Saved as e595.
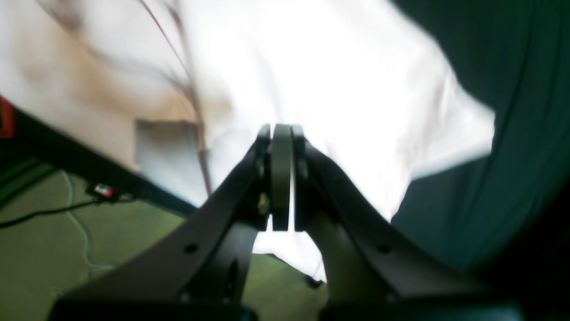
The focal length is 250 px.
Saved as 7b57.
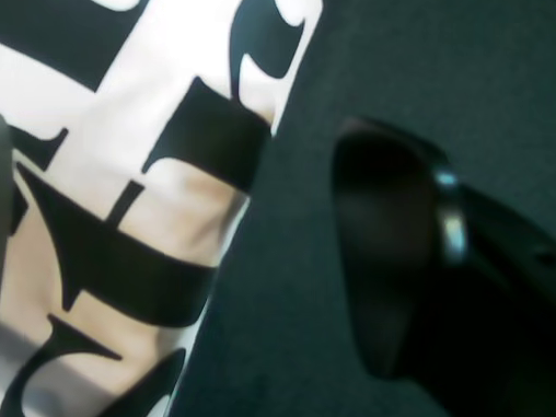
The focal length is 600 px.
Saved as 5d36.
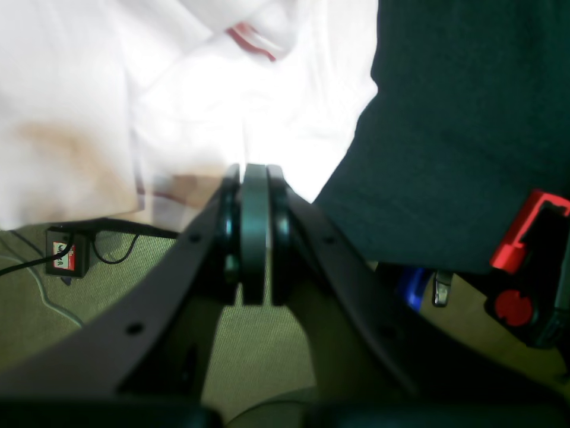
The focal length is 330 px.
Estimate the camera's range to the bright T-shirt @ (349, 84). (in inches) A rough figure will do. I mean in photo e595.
8
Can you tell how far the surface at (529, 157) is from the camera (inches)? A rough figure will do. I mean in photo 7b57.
8
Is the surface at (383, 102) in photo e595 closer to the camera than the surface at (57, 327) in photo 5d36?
Yes.
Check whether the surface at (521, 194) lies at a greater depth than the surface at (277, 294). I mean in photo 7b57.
Yes.
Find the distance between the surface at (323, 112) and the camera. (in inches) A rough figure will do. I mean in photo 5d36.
6
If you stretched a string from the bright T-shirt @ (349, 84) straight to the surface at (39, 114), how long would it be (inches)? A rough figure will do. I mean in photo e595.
9
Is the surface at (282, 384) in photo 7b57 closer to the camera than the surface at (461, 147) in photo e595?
Yes.
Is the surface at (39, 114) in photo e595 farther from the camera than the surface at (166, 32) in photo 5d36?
Yes.
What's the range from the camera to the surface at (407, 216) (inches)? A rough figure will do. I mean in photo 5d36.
8
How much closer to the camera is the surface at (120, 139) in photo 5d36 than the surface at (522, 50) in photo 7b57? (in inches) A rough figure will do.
3
